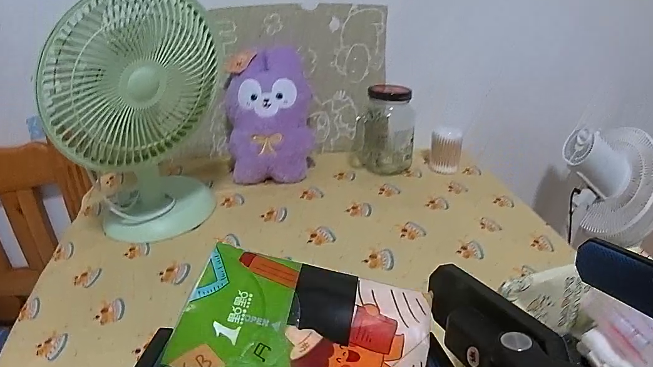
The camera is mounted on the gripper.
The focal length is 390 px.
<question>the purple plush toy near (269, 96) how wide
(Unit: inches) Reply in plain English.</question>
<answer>The span of the purple plush toy near (269, 96) from edge to edge is 4.9 in.</answer>
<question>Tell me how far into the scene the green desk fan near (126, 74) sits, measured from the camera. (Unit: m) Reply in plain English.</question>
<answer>Seen from the camera, the green desk fan near (126, 74) lies at a depth of 0.330 m.</answer>
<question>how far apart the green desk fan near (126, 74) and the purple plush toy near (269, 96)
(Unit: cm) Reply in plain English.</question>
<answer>Straight-line distance, the green desk fan near (126, 74) to the purple plush toy near (269, 96): 27.1 cm.</answer>
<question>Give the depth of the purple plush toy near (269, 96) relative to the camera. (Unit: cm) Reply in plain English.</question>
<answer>Along the camera's viewing axis, the purple plush toy near (269, 96) is 56.3 cm out.</answer>
